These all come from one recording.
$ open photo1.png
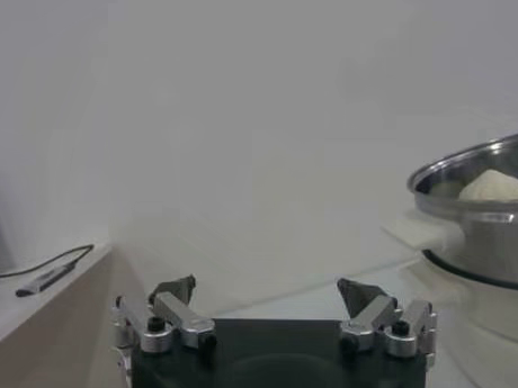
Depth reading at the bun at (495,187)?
431mm.
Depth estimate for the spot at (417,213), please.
376mm.
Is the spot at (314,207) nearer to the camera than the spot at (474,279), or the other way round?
The spot at (474,279).
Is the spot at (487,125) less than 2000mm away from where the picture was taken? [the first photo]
Yes.
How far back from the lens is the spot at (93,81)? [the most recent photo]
680mm.
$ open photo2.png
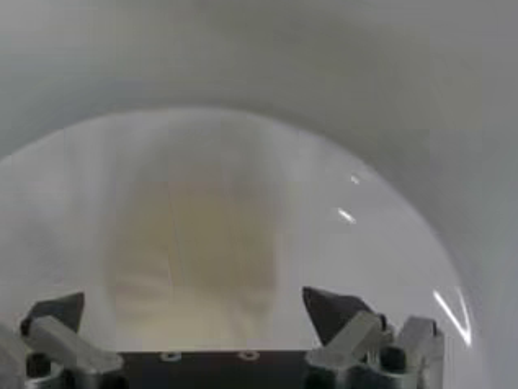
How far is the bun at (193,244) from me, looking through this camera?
253mm.
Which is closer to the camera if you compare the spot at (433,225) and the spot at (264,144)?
The spot at (264,144).
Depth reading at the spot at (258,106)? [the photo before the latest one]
678mm.
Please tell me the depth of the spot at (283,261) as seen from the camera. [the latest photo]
270mm.
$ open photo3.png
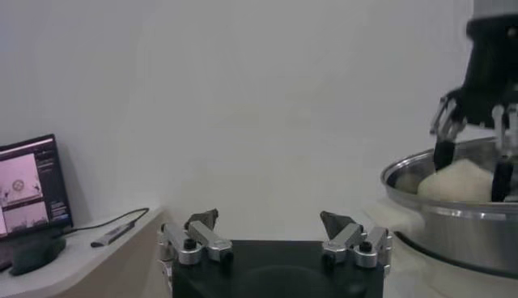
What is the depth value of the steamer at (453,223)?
269mm.
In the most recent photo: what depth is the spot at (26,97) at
719mm.
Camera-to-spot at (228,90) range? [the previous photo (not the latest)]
265mm.
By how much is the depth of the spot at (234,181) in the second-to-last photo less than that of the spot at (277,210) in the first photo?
455mm.
